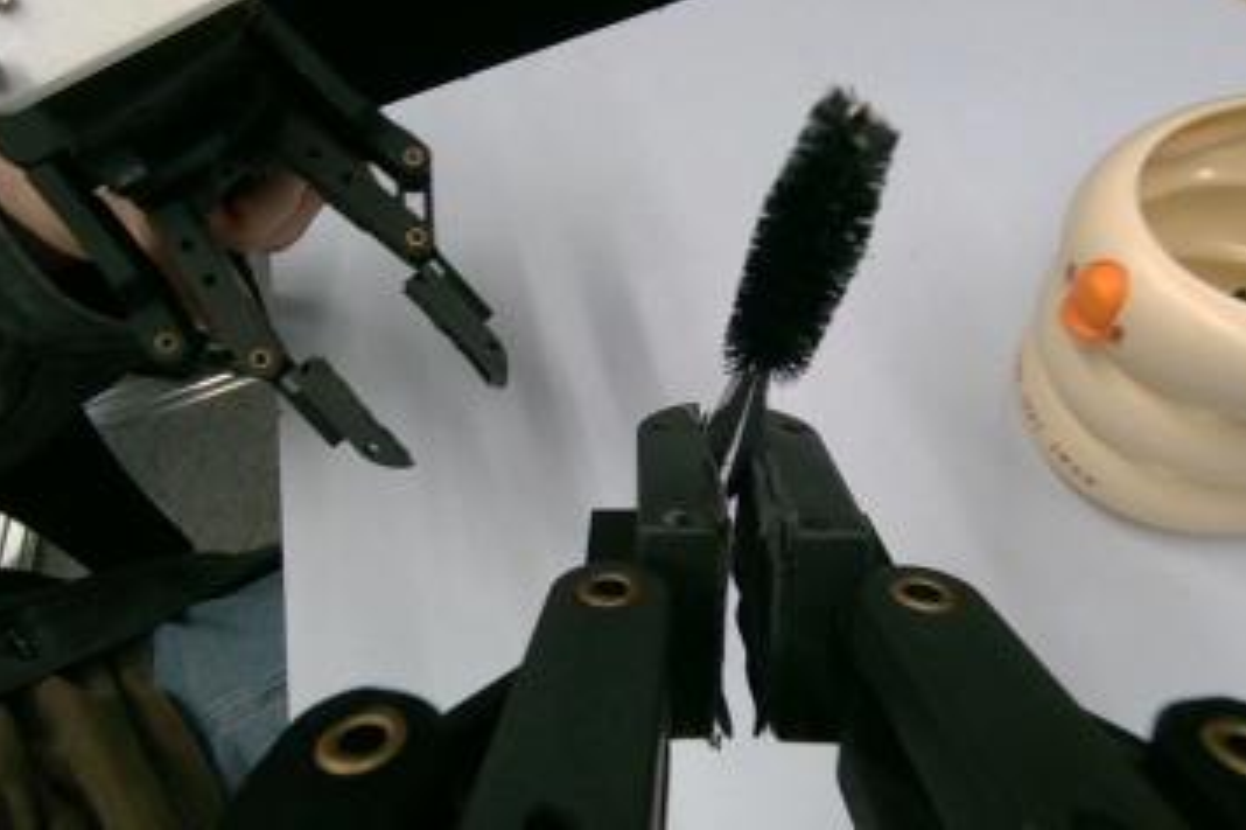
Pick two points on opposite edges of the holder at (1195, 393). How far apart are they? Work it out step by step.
Actual size ≈ 12.5 cm
Edges: (1200, 106), (1200, 534)
Size in the image = 534 - 106 = 428 px
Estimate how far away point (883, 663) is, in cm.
6.5
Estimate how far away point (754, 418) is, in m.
0.102
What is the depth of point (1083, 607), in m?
0.241
